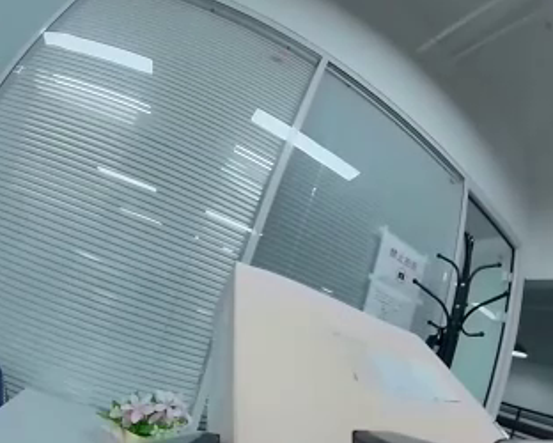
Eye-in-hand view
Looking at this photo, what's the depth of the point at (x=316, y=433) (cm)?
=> 8.5 centimeters
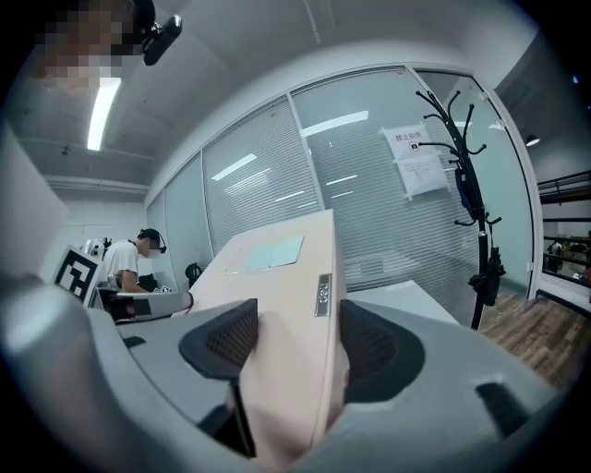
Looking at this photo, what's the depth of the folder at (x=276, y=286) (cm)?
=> 11.9 centimeters
